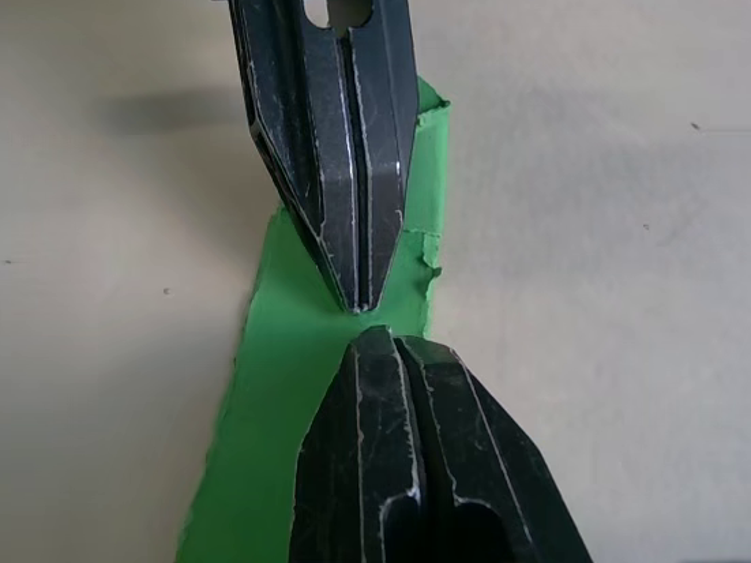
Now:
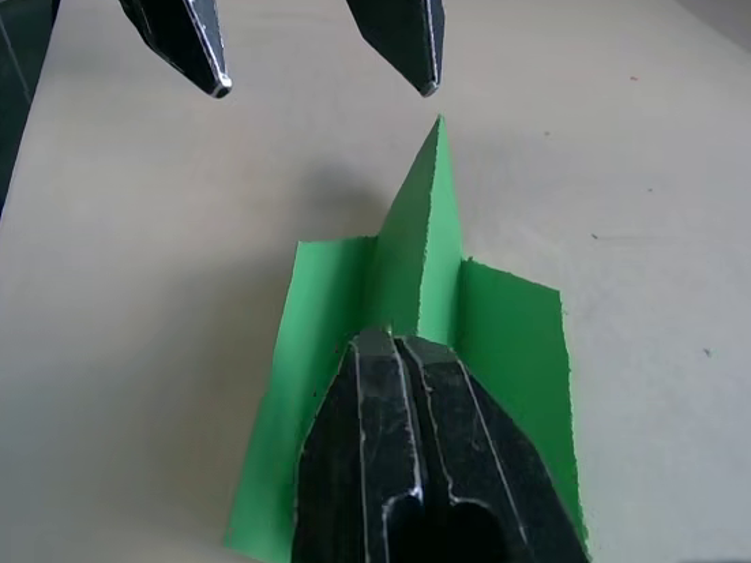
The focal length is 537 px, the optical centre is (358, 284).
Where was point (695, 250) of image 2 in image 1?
out of view
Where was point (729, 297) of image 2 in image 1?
out of view
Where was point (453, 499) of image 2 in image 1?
on the gripper
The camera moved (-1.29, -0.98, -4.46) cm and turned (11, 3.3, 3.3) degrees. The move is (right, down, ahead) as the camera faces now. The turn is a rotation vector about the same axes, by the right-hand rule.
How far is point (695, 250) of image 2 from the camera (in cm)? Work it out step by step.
In image 1: out of view, so can't triangulate
Estimated depth: about 18.8 cm
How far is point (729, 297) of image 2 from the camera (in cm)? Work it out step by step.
In image 1: out of view, so can't triangulate
Estimated depth: about 17.5 cm
